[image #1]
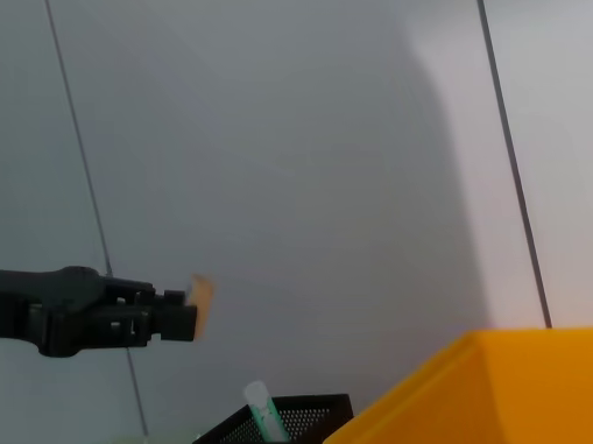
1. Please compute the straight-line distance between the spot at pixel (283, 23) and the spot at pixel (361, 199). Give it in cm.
14.9
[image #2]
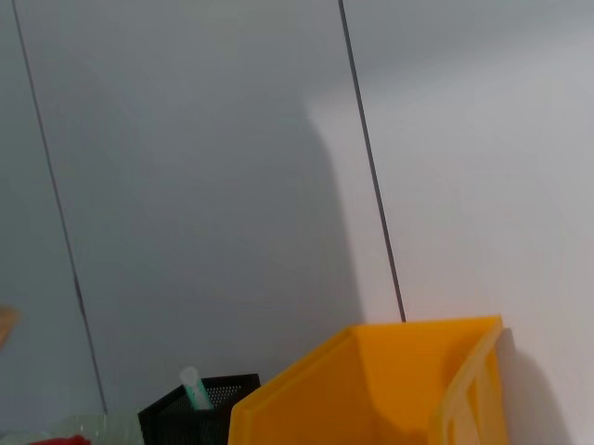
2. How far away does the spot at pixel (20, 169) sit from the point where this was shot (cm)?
70.9
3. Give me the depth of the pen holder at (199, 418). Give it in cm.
41.4
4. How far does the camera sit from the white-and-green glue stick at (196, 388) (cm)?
47.8
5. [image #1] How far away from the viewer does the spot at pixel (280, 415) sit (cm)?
46.7
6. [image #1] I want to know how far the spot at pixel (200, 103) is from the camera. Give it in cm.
59.3
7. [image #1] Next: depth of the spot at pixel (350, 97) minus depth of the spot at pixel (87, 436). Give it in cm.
-22.7
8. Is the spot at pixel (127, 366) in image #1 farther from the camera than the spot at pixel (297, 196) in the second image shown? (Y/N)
Y
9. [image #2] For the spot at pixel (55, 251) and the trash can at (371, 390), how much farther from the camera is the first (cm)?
18.4
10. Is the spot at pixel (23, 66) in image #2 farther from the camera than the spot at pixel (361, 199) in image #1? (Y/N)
Y
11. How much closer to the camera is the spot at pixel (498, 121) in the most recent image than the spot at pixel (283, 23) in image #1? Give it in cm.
7.5
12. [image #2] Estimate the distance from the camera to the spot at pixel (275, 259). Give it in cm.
57.1
